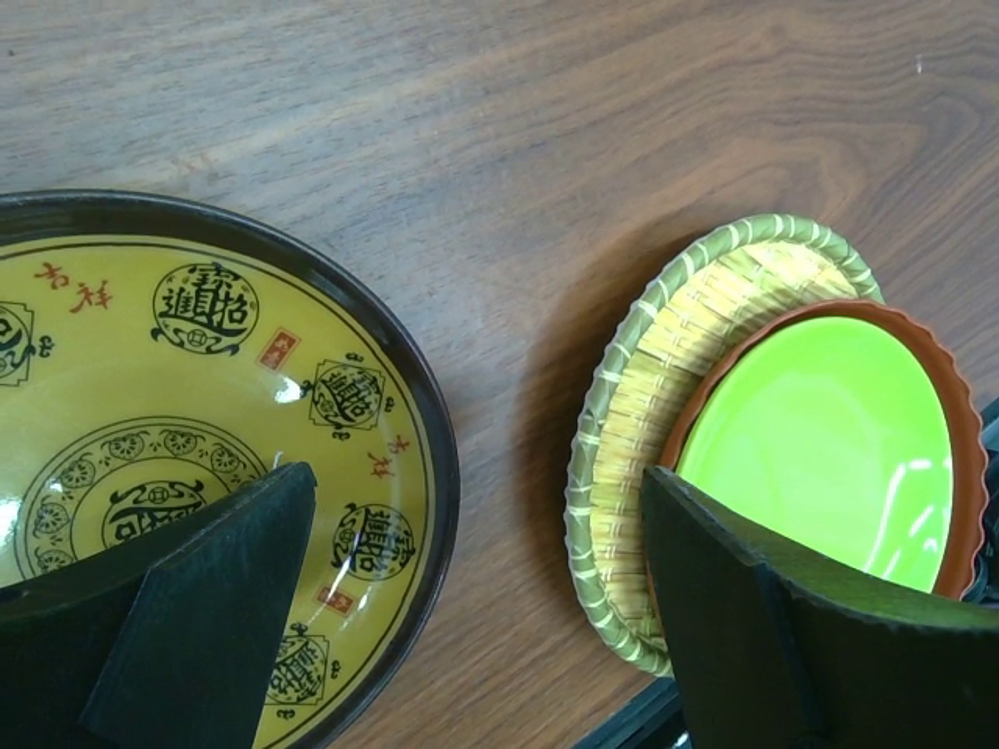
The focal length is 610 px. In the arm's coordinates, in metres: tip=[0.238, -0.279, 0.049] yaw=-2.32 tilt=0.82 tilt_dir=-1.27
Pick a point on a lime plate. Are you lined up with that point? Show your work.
Lime plate: pixel (820, 437)
Spot straight below the gripper: (443, 459)
Error right in the picture ≈ 0.158 m
Error up in the picture ≈ -0.011 m (measured in the arm's xy plane; from this camera angle, the point appears above the landing spot)
Picture right, in the arm's axes = (cos(yaw), sin(yaw)) = (cos(-2.32), sin(-2.32)) = (-0.681, -0.732)
Picture up, in the arm's axes = (-sin(yaw), cos(yaw)) = (0.732, -0.681)
Move = error right · picture right + error up · picture up = 0.158 · (-0.681, -0.732) + (-0.011) · (0.732, -0.681) = (-0.116, -0.108) m
Goal = tip + move = (0.238, -0.279) + (-0.116, -0.108) = (0.122, -0.387) m
Distance to move = √((-0.116)² + (-0.108)²) = 0.158 m
Lined up (within 0.02 m)? 0.158 ≥ 0.02, so no
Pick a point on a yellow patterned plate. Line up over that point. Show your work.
Yellow patterned plate: pixel (189, 351)
Spot straight below the gripper: (443, 459)
Error right in the picture ≈ -0.059 m
Error up in the picture ≈ 0.031 m
Picture right, in the arm's axes = (cos(yaw), sin(yaw)) = (cos(-2.32), sin(-2.32)) = (-0.681, -0.732)
Picture up, in the arm's axes = (-sin(yaw), cos(yaw)) = (0.732, -0.681)
Move = error right · picture right + error up · picture up = -0.059 · (-0.681, -0.732) + 0.031 · (0.732, -0.681) = (0.063, 0.022) m
Goal = tip + move = (0.238, -0.279) + (0.063, 0.022) = (0.301, -0.257) m
Distance to move = √(0.063² + 0.022²) = 0.067 m
Lined up before moving (within 0.02 m)? 0.067 ≥ 0.02, so no
